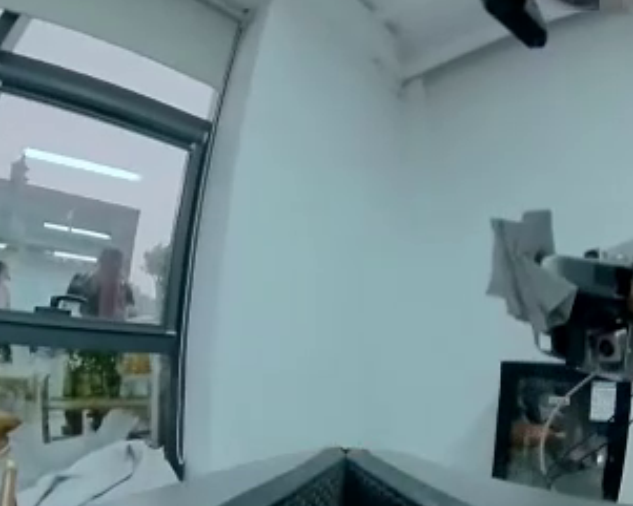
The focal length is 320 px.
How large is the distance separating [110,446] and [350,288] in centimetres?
104.4

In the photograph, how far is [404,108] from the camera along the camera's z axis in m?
1.824

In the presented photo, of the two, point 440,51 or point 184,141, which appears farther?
point 440,51

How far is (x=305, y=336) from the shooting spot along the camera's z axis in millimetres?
1111

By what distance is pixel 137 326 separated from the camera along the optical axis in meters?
0.995

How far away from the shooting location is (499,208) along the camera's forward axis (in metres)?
1.315

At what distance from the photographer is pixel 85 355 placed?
2.986 ft

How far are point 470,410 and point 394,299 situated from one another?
62.7 centimetres

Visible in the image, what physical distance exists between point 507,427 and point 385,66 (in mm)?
1892

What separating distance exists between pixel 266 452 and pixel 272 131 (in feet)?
3.719

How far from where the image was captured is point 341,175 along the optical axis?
1361mm

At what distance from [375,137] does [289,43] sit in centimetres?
60.8

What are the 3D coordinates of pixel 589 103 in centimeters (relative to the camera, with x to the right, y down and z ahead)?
(118.8, -71.1, 109.0)

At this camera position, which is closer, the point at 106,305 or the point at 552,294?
the point at 552,294

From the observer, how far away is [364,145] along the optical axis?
59.47 inches

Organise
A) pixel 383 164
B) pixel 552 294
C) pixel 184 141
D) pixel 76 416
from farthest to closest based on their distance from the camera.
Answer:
pixel 383 164 > pixel 184 141 > pixel 76 416 > pixel 552 294

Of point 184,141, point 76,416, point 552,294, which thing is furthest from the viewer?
point 184,141

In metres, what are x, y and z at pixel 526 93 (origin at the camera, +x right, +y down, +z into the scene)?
(1.006, -0.818, 1.321)

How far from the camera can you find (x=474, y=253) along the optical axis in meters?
1.351

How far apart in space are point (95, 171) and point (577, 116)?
1.946 meters

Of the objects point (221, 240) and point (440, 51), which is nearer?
point (221, 240)

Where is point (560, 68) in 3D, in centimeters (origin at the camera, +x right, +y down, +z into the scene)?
(114.6, -94.0, 120.9)

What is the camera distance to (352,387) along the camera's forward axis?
4.008ft
